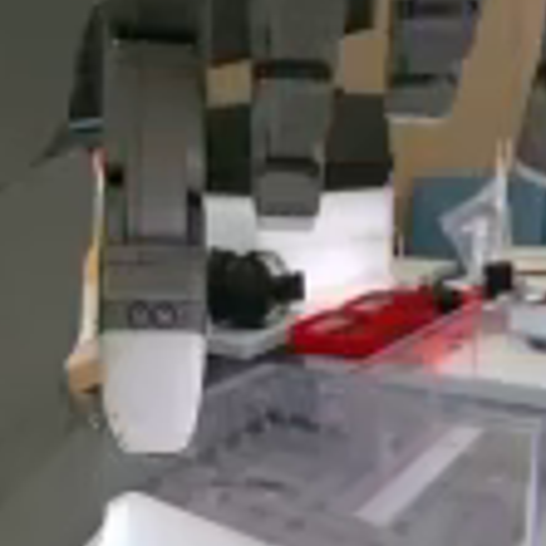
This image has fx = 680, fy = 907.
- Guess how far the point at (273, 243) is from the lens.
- 1.23 metres
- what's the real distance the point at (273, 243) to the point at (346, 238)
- 0.20 metres
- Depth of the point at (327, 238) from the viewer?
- 1.32 metres
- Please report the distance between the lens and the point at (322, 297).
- 1.24 metres
